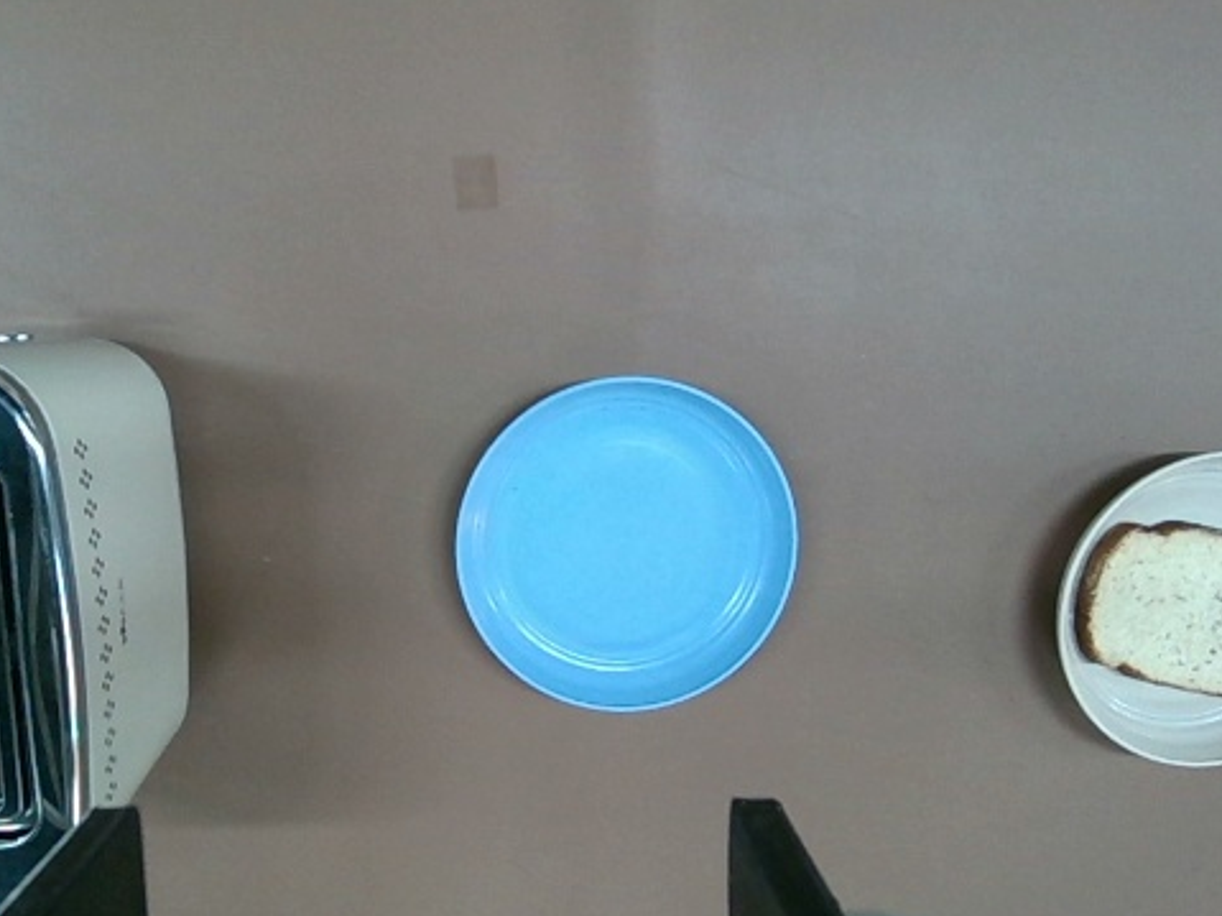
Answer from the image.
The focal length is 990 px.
Distance of the blue plate from the lens?
a) 59cm
b) 271cm
c) 98cm
d) 163cm
a
The toaster or the bread seen at [1192, 608]: which one is nearer the camera?
a) the bread
b) the toaster
b
Judging by the image, how wide do you think the blue plate is?
a) 20cm
b) 11cm
a
How far do you reckon the bread seen at [1192, 608] is from the blue plate seen at [631, 519]?
a) 60cm
b) 35cm
c) 102cm
b
